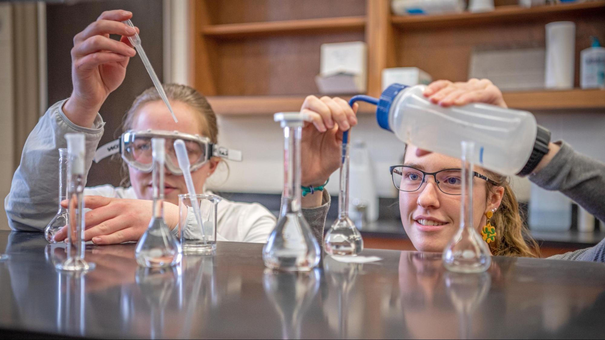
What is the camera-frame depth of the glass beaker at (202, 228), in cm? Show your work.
Edge pixels: (199, 194), (199, 254)
Actual span parallel to the image plane ~ 9.3 cm
Span in the image = 254 - 194 = 60 px
Focal length ~ 550 px
Depth = focal length * actual span / span in the image = 550 * 9.3 / 60 = 85.2 cm
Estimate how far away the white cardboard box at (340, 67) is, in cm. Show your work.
Edge pixels: (340, 42), (340, 94)
Actual span parallel to the image plane ~ 24.9 cm
Span in the image = 94 - 42 = 52 px
Depth = focal length * actual span / span in the image = 550 * 24.9 / 52 = 263.4 cm
